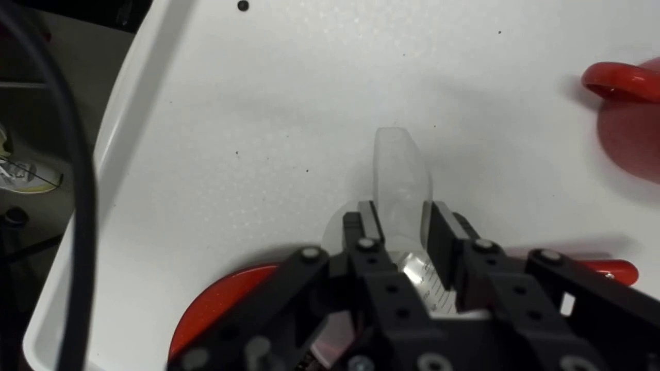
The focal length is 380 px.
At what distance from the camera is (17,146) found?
1.263 metres

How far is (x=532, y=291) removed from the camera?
9.8cm

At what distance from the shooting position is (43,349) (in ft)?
1.231

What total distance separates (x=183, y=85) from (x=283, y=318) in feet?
0.866

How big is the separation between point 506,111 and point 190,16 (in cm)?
24.8

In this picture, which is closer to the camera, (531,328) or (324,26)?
(531,328)

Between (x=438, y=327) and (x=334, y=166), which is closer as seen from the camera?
(x=438, y=327)

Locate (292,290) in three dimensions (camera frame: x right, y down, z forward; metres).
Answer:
(-0.010, 0.029, 0.104)

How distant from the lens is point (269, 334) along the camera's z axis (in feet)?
0.301

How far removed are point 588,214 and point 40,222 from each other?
1.666 metres

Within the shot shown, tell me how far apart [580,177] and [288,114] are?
0.218 m

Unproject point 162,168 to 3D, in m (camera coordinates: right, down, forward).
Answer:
(-0.145, -0.015, 0.329)

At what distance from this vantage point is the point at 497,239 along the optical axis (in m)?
0.287

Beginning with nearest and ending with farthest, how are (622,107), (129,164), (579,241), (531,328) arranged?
(531,328) → (622,107) → (579,241) → (129,164)

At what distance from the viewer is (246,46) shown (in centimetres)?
29.3

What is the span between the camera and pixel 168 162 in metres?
0.327

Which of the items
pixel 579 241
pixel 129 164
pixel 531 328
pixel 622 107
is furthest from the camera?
pixel 129 164

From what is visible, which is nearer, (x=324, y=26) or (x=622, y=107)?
(x=622, y=107)

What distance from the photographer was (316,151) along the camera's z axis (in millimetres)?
300

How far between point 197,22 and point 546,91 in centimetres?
26.2

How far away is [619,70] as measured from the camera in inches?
7.88

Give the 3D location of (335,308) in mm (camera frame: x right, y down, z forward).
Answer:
(2, 40, 124)

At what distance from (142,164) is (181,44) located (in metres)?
0.110
